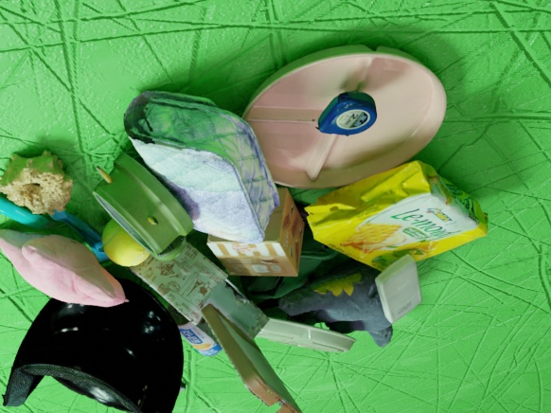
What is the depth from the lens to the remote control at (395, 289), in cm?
118.7
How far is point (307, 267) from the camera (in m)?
1.162
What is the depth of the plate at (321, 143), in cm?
95.3
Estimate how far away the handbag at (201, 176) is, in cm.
95.1
